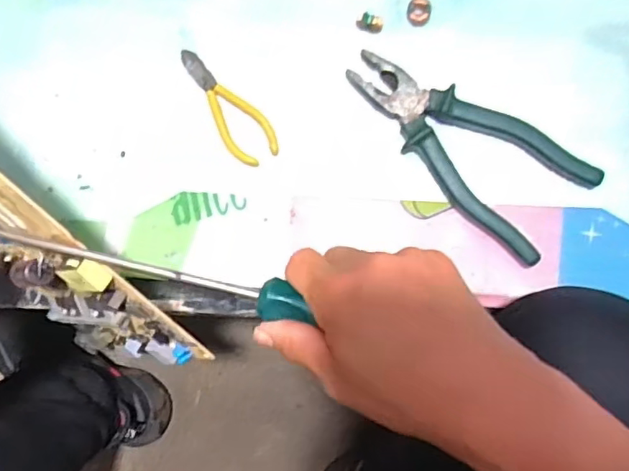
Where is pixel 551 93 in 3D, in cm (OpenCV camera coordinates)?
(17.3, -10.4, 41.1)

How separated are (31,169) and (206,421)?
405 millimetres

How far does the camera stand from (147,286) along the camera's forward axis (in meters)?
0.452

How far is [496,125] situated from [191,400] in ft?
1.683

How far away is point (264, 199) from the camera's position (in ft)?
1.449

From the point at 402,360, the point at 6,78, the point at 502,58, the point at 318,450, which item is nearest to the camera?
the point at 402,360

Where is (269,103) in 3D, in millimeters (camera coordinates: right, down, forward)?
(-35, -104, 449)

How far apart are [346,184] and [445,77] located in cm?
10.7

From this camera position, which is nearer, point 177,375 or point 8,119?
point 8,119

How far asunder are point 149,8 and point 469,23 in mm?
250

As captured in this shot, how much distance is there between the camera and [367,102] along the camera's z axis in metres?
0.427

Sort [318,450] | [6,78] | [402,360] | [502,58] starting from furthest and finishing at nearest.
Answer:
[318,450] > [6,78] > [502,58] > [402,360]

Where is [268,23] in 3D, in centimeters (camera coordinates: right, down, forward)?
(-3.6, -16.8, 45.1)

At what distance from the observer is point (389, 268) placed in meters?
0.261

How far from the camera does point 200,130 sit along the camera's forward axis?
445mm

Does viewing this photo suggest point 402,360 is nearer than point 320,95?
Yes

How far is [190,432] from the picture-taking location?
72.1 cm

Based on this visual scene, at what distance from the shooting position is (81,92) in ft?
1.491

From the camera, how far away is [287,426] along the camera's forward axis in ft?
2.338

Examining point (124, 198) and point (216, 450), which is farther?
point (216, 450)

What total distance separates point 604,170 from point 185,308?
333 mm

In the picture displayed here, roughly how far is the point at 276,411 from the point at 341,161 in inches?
15.67

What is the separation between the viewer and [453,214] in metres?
0.431
